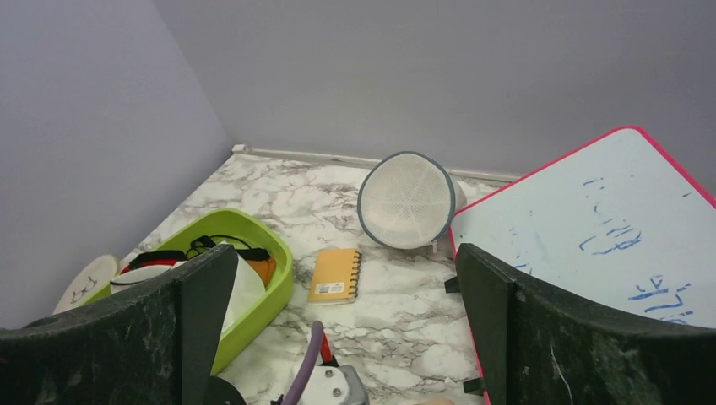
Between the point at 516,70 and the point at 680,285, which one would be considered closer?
the point at 680,285

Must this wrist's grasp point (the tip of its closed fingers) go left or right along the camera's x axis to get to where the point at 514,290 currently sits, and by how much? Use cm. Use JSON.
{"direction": "right", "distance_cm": 4.7}

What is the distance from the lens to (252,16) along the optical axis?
0.74 meters

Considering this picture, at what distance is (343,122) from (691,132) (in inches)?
24.37

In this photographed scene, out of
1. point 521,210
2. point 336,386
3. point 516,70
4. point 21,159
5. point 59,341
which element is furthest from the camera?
point 21,159

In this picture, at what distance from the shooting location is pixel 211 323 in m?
0.12

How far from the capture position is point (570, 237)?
1.513 ft

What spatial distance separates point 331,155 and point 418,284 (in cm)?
44.7

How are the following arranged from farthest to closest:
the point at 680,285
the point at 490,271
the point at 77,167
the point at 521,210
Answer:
the point at 77,167, the point at 521,210, the point at 680,285, the point at 490,271

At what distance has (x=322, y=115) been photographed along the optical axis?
846 millimetres

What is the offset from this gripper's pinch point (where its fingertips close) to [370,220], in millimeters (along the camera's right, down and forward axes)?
(23, 7, 465)

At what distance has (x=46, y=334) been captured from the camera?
0.06 m

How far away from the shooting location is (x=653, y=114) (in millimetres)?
557

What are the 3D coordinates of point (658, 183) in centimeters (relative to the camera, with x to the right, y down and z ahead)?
(34.9, -2.6, 42.4)

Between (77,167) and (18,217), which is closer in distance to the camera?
(18,217)

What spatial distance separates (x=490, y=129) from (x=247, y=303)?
531mm

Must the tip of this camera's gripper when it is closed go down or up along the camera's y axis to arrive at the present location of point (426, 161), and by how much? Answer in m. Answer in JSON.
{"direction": "up", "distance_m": 0.090}

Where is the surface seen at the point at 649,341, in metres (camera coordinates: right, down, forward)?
(0.040, 0.019, 0.050)

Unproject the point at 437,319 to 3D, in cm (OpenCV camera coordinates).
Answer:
(11.4, 16.8, 53.9)

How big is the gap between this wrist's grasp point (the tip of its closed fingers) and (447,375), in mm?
406

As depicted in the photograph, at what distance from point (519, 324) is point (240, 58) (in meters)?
0.88

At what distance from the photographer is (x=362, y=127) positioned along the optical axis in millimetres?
822

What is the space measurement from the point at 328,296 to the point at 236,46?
0.59m

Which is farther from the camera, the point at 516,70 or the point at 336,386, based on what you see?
the point at 516,70

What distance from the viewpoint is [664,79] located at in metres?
0.52

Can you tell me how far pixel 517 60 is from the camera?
58.5 cm

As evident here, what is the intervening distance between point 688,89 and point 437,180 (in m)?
0.37
